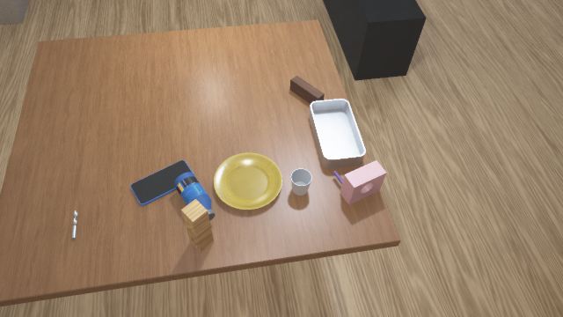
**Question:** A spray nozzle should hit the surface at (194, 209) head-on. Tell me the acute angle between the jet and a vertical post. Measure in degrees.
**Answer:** 0

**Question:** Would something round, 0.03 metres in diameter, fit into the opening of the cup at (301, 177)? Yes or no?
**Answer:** yes

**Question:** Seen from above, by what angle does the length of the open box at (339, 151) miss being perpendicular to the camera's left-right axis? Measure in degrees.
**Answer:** 12

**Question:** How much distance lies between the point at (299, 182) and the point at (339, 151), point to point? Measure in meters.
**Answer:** 0.15

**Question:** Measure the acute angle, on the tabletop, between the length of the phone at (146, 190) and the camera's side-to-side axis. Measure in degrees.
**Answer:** 34

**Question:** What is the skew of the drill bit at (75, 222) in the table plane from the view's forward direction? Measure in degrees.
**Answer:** 14

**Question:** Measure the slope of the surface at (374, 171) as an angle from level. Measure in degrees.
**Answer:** 0

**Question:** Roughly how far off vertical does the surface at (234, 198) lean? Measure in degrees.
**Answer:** 72

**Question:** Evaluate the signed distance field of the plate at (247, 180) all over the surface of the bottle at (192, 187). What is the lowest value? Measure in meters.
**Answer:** 0.02

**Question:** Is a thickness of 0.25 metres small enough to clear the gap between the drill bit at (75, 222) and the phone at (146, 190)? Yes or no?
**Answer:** no

